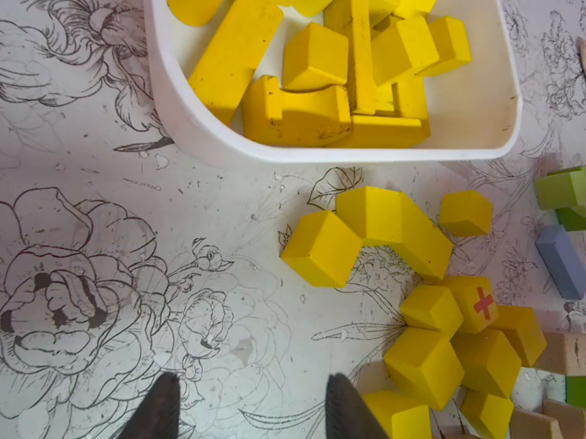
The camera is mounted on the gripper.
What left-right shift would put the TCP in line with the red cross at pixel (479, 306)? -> 0.152 metres to the right
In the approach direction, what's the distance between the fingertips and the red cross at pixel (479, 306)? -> 0.122 metres
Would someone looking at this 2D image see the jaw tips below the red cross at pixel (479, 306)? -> yes
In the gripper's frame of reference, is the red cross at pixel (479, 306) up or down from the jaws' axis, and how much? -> 0.088 metres down
